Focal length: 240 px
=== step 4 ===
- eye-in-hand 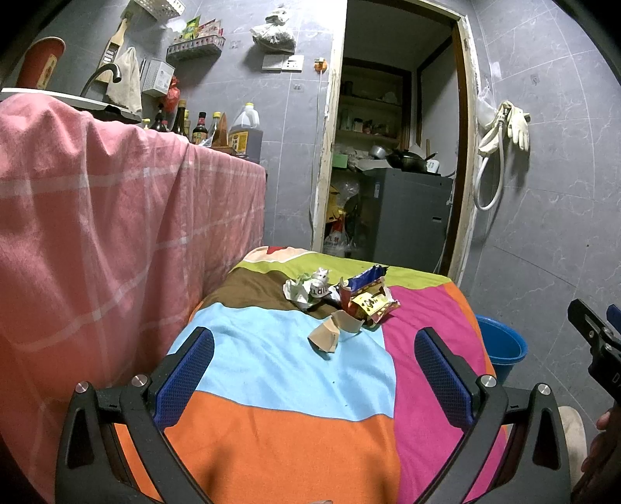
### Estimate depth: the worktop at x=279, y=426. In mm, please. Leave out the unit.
159

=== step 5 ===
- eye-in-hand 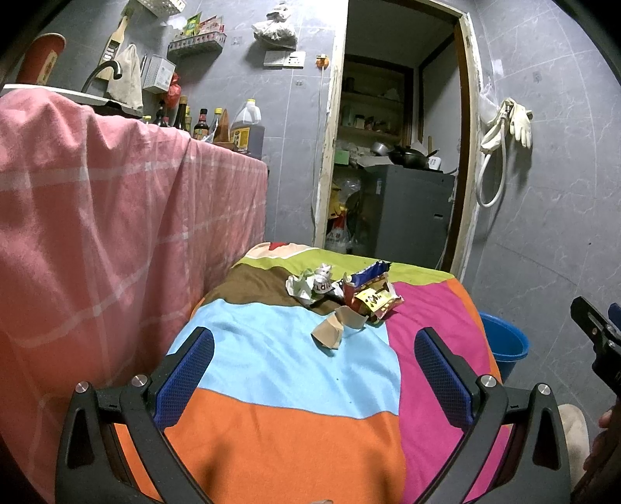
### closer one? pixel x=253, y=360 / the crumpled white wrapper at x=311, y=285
pixel x=253, y=360

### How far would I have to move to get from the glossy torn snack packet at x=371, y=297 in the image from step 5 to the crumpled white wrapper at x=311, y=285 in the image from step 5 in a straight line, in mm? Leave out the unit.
83

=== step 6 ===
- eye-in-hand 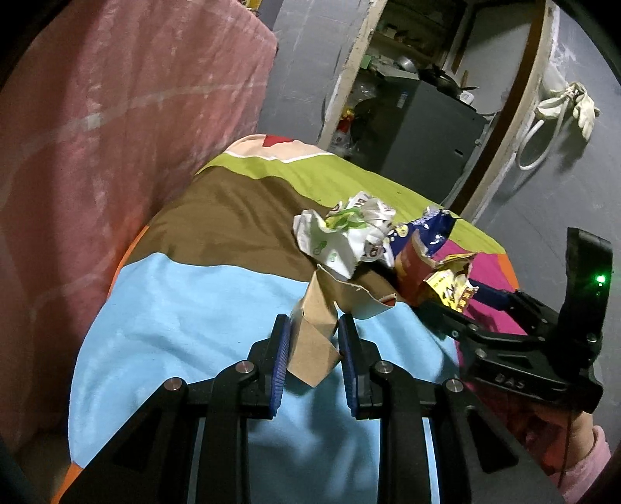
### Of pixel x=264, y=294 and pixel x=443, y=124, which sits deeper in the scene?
pixel x=443, y=124

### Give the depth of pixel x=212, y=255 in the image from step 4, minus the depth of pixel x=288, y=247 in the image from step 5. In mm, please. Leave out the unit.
-131

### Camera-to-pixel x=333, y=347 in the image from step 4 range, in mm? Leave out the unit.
259

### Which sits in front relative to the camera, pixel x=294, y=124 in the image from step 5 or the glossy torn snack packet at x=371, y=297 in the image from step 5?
glossy torn snack packet at x=371, y=297 in the image from step 5

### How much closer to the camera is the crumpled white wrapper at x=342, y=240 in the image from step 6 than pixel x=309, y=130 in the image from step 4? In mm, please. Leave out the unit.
693

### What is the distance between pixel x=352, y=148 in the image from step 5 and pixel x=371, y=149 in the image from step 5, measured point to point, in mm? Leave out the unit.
188

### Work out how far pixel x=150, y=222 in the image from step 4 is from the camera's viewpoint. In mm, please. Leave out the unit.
213

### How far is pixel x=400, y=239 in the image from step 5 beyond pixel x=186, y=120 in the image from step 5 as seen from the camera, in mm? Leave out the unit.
642

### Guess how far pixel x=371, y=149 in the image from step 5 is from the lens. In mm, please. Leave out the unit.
2017

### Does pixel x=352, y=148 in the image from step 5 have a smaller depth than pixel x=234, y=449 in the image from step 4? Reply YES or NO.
NO.

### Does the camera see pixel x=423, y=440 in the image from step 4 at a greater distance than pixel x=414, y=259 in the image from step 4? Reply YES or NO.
NO.

